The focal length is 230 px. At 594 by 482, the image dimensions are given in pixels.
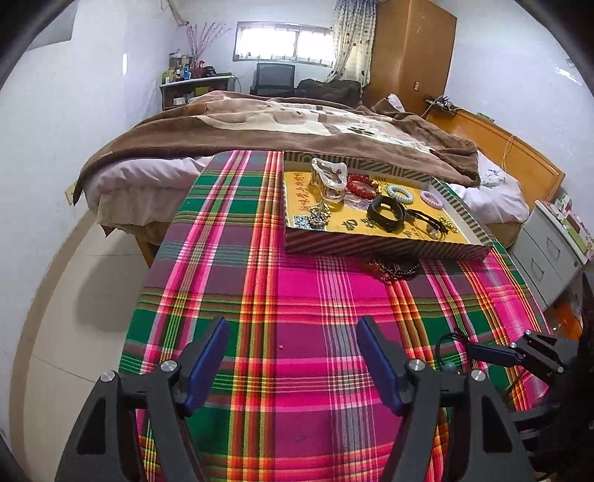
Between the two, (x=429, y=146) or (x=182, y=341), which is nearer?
(x=182, y=341)

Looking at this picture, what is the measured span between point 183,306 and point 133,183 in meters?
0.446

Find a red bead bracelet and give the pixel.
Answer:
(362,183)

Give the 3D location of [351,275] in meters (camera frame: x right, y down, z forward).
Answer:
(0.059, 0.017, 0.232)

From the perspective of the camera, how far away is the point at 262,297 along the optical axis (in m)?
0.200

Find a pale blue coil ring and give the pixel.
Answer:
(400,193)

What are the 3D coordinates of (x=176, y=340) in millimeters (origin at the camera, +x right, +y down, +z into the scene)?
(-96, 66, 159)

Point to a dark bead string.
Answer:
(395, 267)

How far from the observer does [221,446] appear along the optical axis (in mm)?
108

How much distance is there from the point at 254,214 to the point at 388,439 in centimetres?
28.1

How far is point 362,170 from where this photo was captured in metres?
0.407

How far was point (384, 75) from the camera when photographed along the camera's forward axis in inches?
63.19

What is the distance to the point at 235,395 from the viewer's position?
0.137 meters

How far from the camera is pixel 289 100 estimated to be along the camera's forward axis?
143.3cm

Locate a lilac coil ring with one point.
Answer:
(431, 199)

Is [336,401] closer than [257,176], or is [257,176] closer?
[336,401]

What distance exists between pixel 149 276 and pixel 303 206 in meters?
0.214

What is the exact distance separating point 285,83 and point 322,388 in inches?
106.69

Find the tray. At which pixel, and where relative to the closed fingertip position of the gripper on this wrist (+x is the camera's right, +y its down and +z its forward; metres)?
(386,248), offset (0.104, -0.047, 0.112)

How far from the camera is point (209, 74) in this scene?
1704 millimetres

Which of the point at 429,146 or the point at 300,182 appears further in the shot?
the point at 429,146

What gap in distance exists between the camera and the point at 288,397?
0.141 meters

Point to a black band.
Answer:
(386,213)
